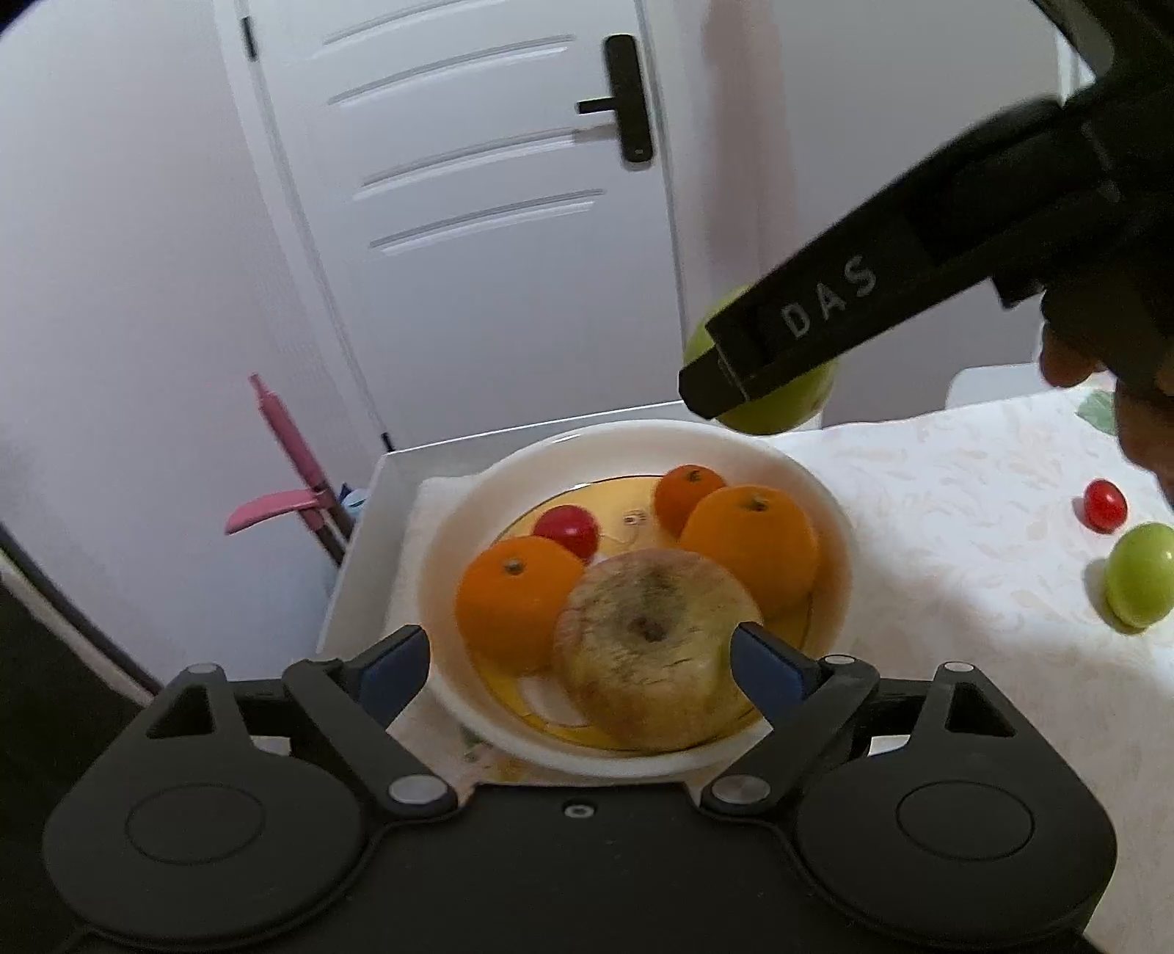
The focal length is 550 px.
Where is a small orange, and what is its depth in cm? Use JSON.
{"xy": [511, 594], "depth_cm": 20.5}
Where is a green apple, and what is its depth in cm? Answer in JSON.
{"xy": [797, 402], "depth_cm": 15.8}
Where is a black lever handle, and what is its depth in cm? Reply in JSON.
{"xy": [629, 104], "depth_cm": 82.4}
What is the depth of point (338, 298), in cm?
105.2
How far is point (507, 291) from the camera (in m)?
1.091
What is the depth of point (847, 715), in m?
0.076
